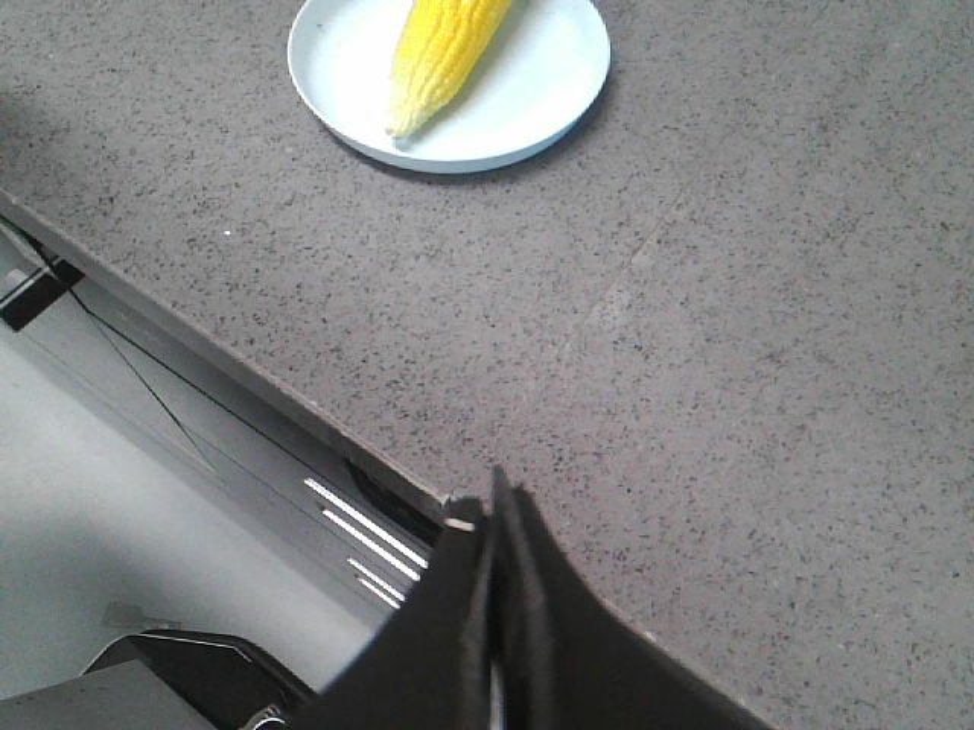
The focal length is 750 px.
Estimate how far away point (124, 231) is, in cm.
38.5
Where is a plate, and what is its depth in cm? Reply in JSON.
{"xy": [539, 75], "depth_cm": 44.5}
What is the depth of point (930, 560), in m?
0.31
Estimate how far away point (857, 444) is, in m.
0.33
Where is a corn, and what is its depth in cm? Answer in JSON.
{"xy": [448, 34], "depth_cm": 40.3}
